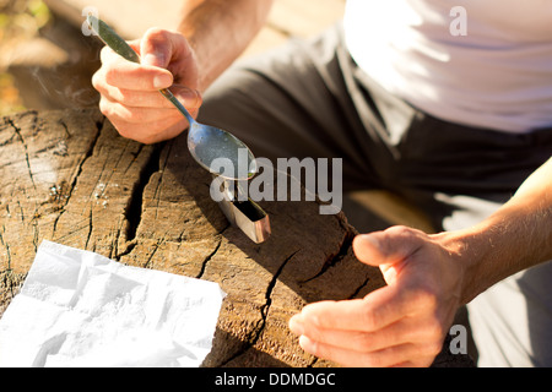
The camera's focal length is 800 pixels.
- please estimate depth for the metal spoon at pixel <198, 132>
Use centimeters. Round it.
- ~63 cm
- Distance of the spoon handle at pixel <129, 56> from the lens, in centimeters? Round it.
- ~62 cm
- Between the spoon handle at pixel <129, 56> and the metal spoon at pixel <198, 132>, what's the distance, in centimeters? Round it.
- ~8 cm
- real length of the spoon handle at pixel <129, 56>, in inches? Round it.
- ~5 in
